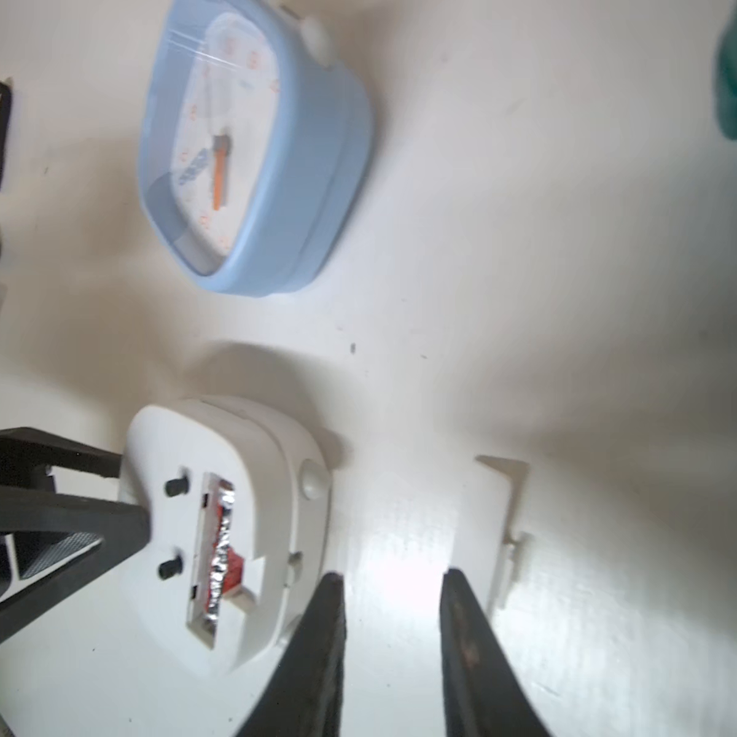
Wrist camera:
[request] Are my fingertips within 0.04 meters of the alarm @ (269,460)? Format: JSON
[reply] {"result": false}
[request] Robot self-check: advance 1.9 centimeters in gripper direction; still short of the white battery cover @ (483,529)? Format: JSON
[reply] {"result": true}
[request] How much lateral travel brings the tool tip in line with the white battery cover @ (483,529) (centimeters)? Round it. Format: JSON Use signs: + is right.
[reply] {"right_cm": 3}
